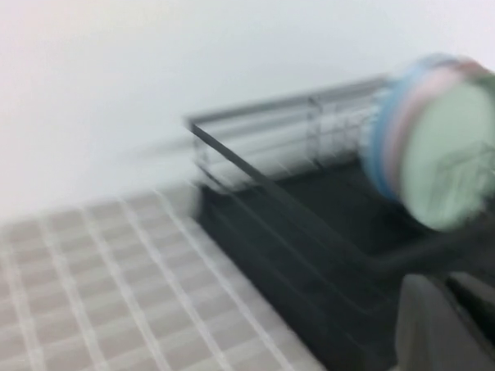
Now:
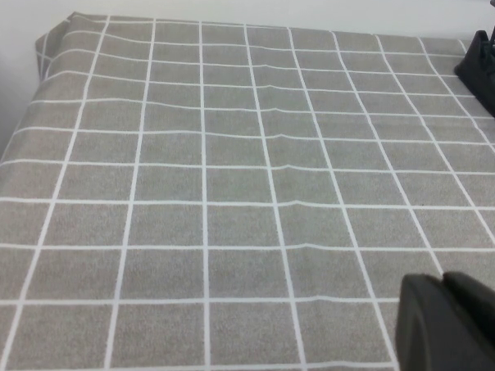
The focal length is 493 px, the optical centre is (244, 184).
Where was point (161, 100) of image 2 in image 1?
out of view
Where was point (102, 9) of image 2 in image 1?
out of view
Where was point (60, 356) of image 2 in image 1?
out of view
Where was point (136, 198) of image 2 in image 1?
out of view
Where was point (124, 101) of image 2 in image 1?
out of view
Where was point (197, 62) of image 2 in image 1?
out of view
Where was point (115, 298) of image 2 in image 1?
out of view
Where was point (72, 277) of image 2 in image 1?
out of view
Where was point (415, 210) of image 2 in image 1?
out of view
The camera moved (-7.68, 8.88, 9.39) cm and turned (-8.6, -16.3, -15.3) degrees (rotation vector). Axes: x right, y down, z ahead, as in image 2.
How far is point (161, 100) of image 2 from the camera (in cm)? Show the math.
In image 1: out of view, so can't triangulate
Estimated depth ≈ 41.4 cm
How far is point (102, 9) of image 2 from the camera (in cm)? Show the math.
In image 1: out of view, so can't triangulate
Estimated depth ≈ 51.8 cm
